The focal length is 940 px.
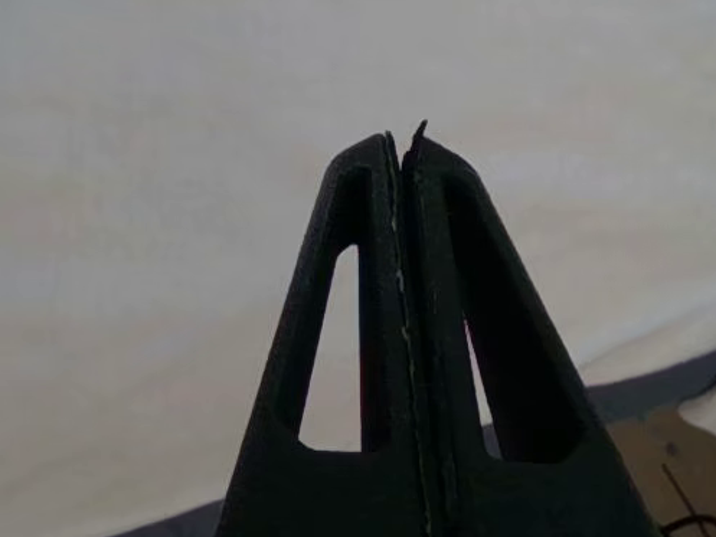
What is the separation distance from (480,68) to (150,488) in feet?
0.518

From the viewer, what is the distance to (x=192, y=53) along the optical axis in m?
0.239

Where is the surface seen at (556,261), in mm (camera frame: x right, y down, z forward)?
(66, -3, 320)

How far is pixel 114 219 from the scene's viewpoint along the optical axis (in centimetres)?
23.5

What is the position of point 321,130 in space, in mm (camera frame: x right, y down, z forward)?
(-10, -39, 261)

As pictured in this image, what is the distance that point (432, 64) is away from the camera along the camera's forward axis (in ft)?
0.916

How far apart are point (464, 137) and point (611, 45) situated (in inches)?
2.78

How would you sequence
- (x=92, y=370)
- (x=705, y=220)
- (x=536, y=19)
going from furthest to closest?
1. (x=705, y=220)
2. (x=536, y=19)
3. (x=92, y=370)

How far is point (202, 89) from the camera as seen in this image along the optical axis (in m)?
0.242

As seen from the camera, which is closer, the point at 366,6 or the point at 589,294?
the point at 366,6

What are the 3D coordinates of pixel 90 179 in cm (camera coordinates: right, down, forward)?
(-6.7, -2.2, 23.0)

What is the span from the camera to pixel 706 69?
0.343 meters

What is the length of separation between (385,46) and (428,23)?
0.68 inches

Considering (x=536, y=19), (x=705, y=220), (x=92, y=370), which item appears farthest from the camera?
(x=705, y=220)

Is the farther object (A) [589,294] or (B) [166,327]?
(A) [589,294]

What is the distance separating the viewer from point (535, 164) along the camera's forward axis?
12.04 inches

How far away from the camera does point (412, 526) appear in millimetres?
79

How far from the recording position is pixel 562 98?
30.8cm

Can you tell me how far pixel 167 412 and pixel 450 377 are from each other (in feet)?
0.600

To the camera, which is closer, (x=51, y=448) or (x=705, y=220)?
(x=51, y=448)

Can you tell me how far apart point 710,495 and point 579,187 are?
0.951 metres

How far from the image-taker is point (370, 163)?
11.3 cm

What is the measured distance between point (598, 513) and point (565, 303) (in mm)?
252
